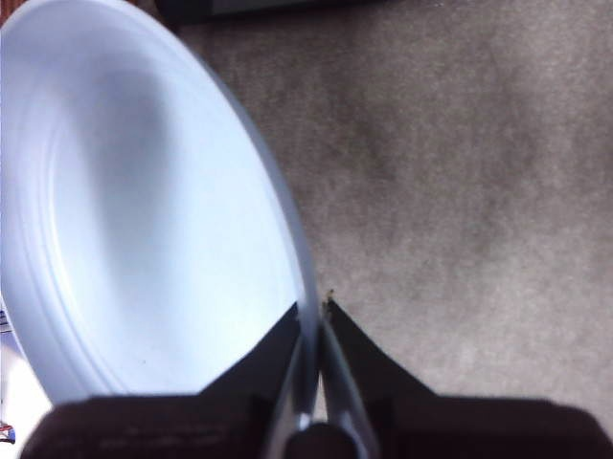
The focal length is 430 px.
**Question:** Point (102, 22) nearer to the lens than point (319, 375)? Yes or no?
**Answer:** No.

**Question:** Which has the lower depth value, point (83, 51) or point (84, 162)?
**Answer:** Closer: point (83, 51)

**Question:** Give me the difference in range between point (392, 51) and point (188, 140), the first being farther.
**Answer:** 5 cm.

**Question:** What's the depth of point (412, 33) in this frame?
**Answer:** It's roughly 20 cm from the lens.

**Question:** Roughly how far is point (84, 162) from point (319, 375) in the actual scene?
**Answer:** approx 15 cm

